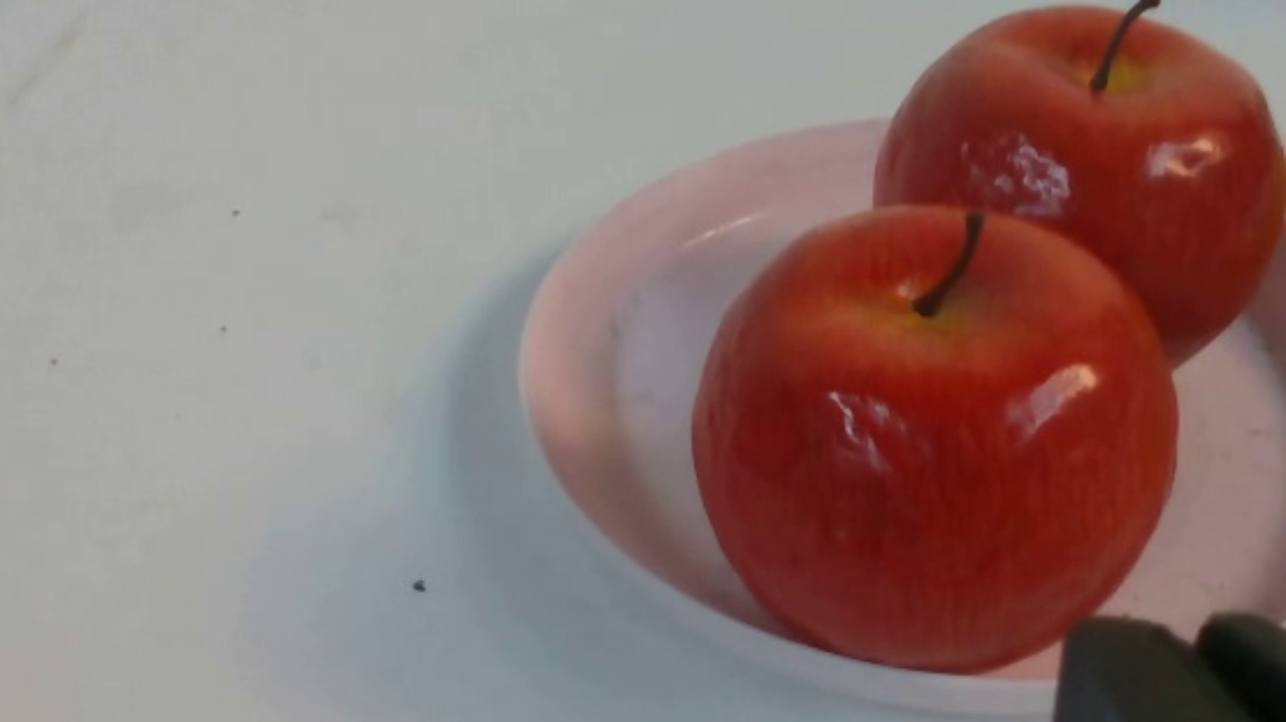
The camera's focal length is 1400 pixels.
Input: Does the right half of the photo contain more or less of the apple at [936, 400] than the left half?
(a) more (b) less
Output: a
Input: Should a planner that only sees the right half of the picture be able to grasp the pale pink plate at [1273, 521]?
(a) yes (b) no
Output: a
